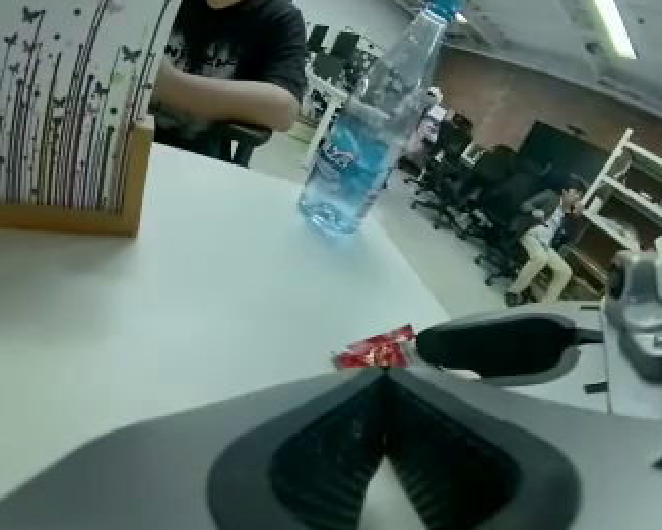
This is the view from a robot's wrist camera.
Q: How far away from the viewer does the spot at (x=486, y=72) sit (meters)? Round it. Format: JSON
A: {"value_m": 4.1}
Q: distance camera the spot at (x=516, y=135)
Use meters. Round it. Format: JSON
A: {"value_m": 3.7}
Q: Is the spot at (x=143, y=234) more in the foreground than the spot at (x=512, y=17)? Format: JSON
A: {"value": true}
Q: What depth would a depth sensor at the camera report for the spot at (x=490, y=252) (meters)? Round it. Format: JSON
A: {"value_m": 3.0}
Q: Tell me if the spot at (x=187, y=175) is nearer to the camera than 0.1m. Format: JSON
A: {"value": false}
Q: the depth at the spot at (x=275, y=273) (meters)? Round it. Format: JSON
A: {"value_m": 0.2}
